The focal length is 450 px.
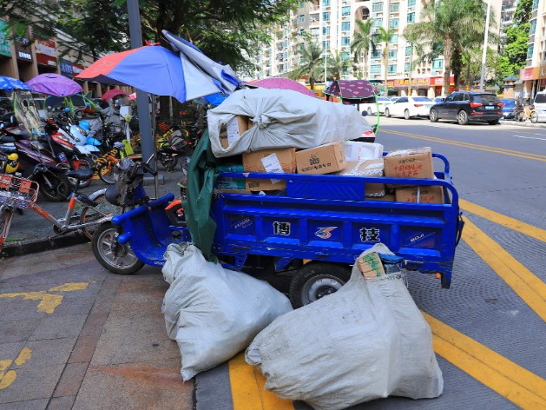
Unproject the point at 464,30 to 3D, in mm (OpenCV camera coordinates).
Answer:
(15747, -14282, 36623)

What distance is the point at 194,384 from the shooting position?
9.71 ft

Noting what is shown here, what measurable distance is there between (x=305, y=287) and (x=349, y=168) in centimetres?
101

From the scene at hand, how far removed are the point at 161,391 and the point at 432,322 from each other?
6.88 feet

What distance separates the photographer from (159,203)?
4813mm

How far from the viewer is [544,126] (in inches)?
859

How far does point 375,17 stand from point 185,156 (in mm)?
68802

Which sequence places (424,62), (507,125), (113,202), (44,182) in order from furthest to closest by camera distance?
(424,62) > (507,125) > (44,182) > (113,202)

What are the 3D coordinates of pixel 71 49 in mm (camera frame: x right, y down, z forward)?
(-5481, -4249, 12595)

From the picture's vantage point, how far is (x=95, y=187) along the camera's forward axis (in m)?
8.93

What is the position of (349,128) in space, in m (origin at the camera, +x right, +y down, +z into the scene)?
(0.70, -0.70, 4.13)

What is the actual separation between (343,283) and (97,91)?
157ft

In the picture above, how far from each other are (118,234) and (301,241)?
2.01 meters

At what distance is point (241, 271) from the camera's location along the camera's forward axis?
4.15 meters

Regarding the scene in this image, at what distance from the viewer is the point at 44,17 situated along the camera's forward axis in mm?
10479

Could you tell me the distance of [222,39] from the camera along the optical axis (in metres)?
14.9

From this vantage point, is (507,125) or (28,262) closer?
(28,262)

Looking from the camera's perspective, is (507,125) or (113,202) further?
(507,125)

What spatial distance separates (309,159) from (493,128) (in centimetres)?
1926

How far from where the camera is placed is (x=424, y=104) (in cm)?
2731

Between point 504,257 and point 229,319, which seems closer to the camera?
point 229,319

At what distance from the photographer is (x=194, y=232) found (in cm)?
369

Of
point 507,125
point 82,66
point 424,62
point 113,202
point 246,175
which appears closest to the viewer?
point 246,175
